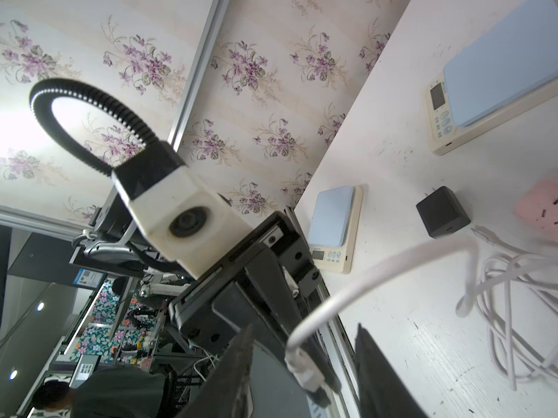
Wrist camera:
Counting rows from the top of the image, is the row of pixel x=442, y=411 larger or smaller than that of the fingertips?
larger
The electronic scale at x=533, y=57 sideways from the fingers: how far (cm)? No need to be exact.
27 cm to the right
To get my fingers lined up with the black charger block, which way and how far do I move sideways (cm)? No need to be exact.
19 cm to the right
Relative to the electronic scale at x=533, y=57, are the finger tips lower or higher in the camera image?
lower
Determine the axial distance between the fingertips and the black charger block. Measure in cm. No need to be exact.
21 cm
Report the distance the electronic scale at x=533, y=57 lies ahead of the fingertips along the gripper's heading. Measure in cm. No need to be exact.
25 cm
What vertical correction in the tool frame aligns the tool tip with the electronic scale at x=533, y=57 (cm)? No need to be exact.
11 cm up
